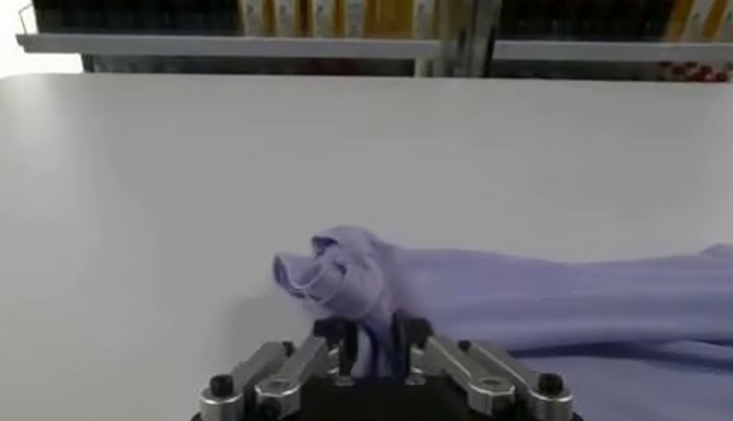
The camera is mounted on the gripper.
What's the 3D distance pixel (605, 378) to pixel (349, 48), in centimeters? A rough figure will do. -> 94
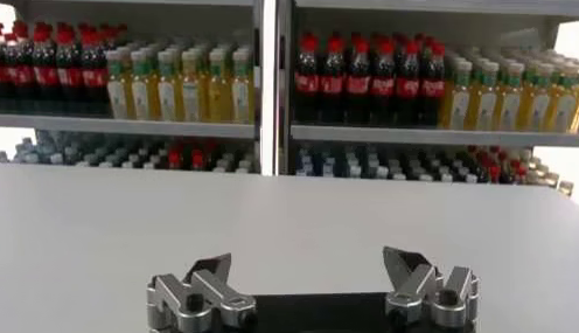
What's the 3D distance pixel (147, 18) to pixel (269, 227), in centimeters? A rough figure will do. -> 119
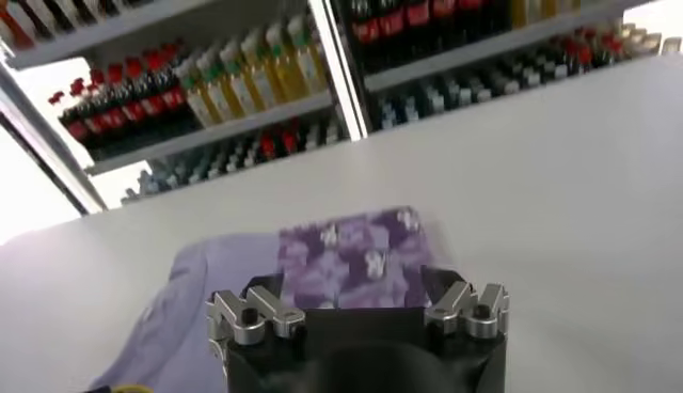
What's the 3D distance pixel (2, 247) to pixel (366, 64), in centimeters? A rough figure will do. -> 92
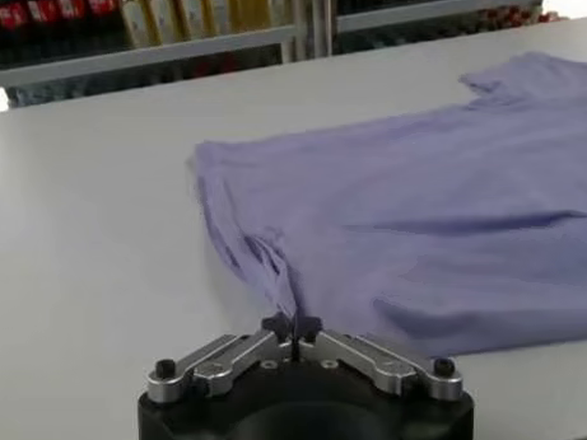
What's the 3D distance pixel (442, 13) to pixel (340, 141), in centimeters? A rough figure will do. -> 96
